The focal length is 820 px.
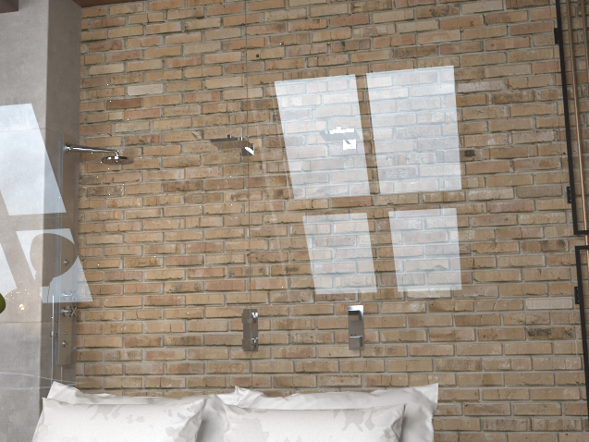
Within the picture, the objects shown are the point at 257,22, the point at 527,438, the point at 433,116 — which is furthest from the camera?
the point at 257,22

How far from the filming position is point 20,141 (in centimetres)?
414

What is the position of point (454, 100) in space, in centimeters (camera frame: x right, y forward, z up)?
(72, 368, 54)

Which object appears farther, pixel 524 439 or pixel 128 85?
pixel 128 85

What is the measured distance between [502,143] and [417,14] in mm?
723

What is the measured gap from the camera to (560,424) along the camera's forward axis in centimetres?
343

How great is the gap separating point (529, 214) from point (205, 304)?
151 centimetres

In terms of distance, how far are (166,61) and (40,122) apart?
725mm

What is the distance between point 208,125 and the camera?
3925 millimetres

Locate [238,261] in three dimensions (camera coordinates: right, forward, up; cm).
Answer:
(-26, 381, -19)

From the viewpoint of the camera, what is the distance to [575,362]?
345 centimetres

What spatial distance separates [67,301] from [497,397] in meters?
2.05

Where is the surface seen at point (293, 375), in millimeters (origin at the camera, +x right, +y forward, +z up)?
(-4, 3698, -692)

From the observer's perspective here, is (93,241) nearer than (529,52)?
No

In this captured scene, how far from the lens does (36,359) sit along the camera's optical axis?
3980mm

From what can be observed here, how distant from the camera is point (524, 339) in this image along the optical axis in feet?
11.5

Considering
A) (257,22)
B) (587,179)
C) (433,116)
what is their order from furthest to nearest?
(587,179) → (257,22) → (433,116)

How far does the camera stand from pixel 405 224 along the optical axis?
3.67 m

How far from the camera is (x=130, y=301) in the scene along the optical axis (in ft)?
12.8

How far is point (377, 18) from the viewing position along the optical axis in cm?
380

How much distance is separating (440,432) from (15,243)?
2.23 meters

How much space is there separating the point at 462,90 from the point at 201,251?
1.41 metres
